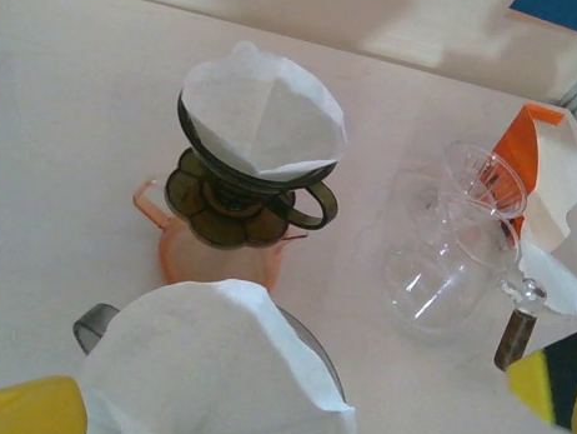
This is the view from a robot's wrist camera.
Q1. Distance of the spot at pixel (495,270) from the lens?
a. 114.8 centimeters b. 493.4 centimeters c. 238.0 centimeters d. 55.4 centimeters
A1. d. 55.4 centimeters

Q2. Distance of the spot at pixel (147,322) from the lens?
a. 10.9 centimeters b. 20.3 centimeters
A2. b. 20.3 centimeters

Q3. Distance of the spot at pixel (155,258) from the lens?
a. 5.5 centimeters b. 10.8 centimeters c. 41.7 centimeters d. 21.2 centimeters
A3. c. 41.7 centimeters

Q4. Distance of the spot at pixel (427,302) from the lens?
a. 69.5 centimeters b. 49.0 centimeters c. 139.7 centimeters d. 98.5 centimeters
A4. b. 49.0 centimeters

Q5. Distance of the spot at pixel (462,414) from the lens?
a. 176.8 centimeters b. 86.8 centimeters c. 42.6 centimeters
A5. c. 42.6 centimeters

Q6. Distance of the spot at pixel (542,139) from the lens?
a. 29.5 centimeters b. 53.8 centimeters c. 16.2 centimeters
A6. b. 53.8 centimeters

